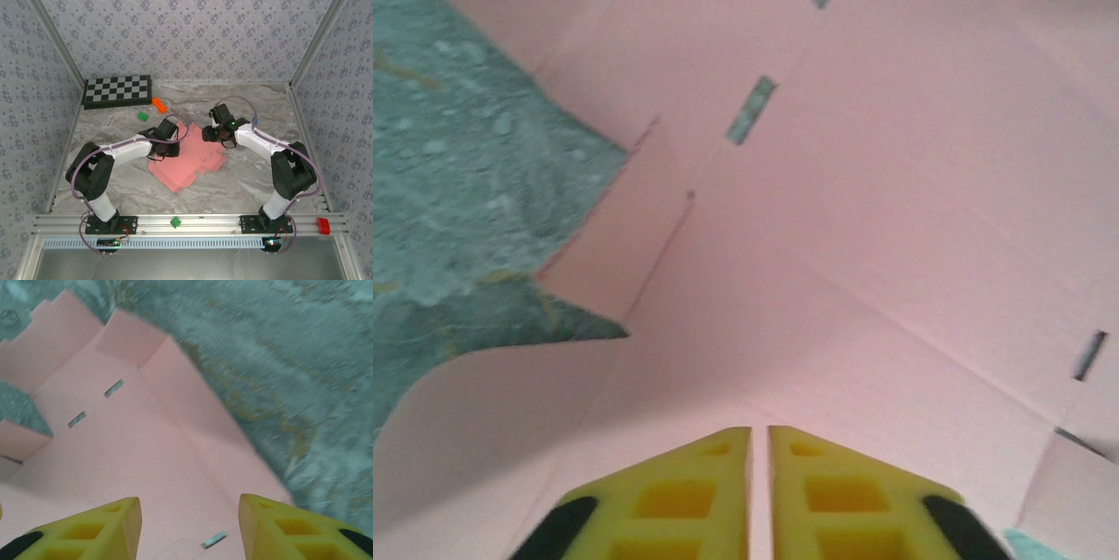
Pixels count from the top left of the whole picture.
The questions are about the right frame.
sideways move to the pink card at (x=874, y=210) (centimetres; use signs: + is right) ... 3
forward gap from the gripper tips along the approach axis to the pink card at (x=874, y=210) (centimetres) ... 6
